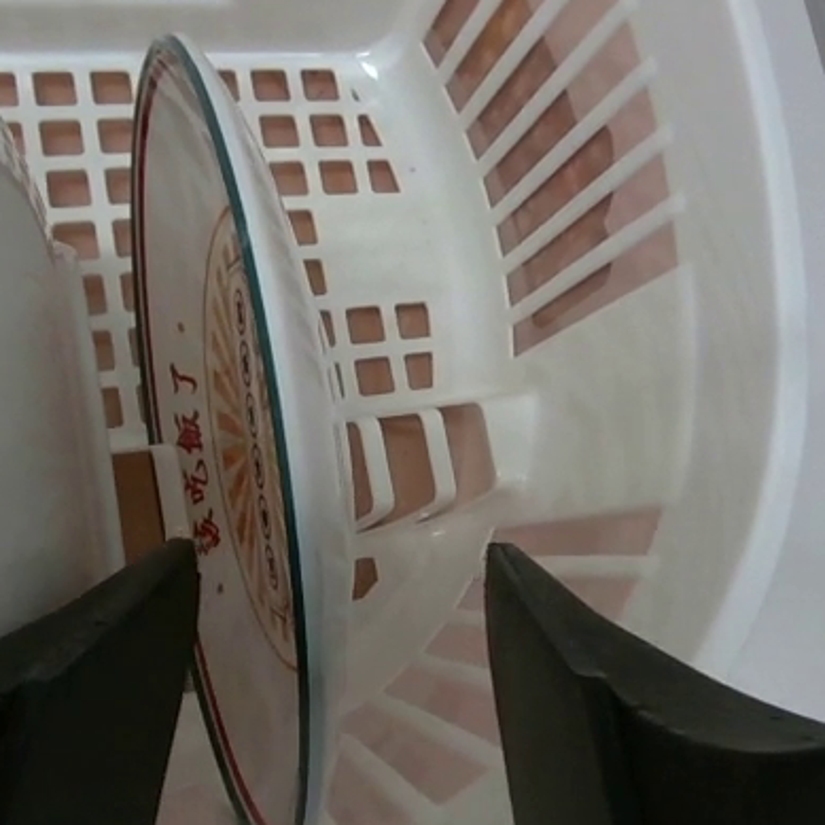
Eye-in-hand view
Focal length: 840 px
L/R of the oval white plastic dish rack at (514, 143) w.r.t. gripper:
right
remaining end effector advance to the oval white plastic dish rack (cm):
21.6
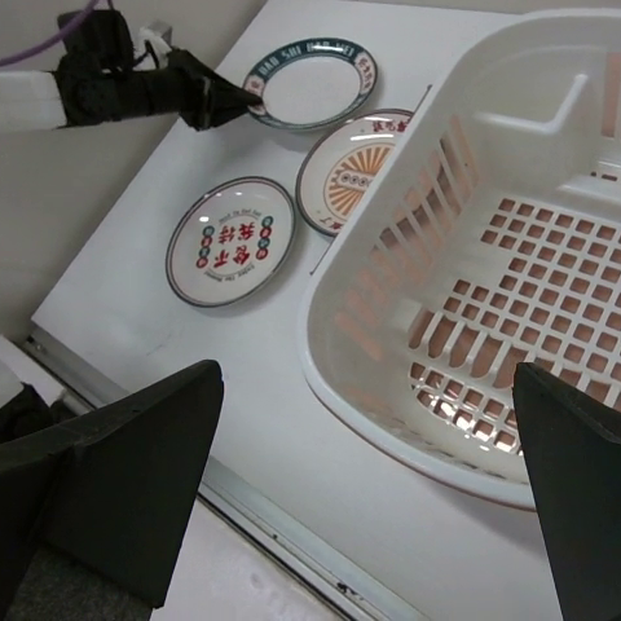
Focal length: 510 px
L/R of the oval white plastic dish rack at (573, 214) w.r.t. gripper:
right
remaining end effector advance to the oval white plastic dish rack (cm):
33.4
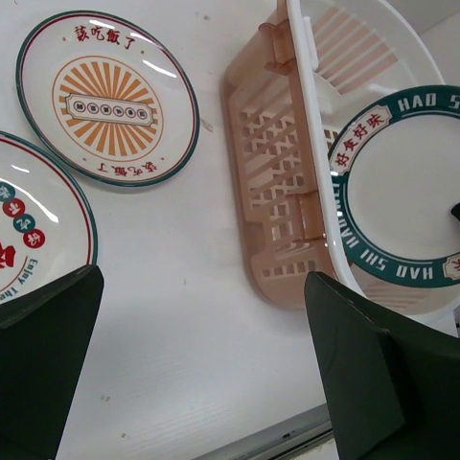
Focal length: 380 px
L/R of the green-rimmed plate at (430, 149) w.r.t. gripper:
right
remaining end effector advance to the green-rimmed plate at (430, 149) (cm):
22.1
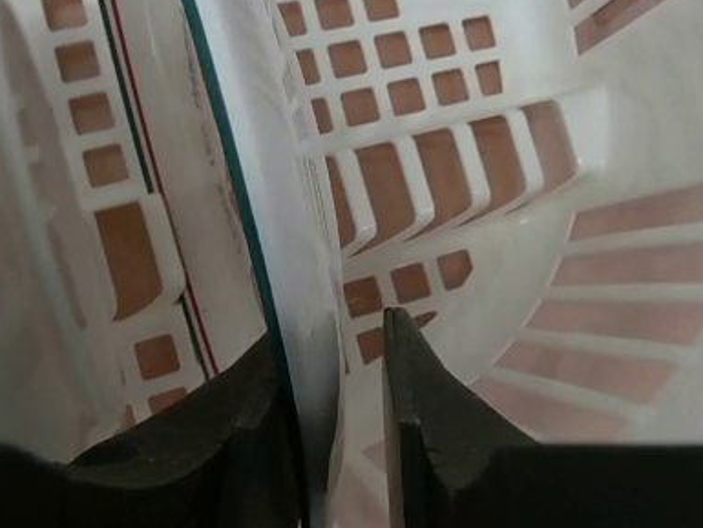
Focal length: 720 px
L/R of the oval white plastic dish rack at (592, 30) w.r.t. gripper:
right
remaining end effector advance to the oval white plastic dish rack (cm):
18.0
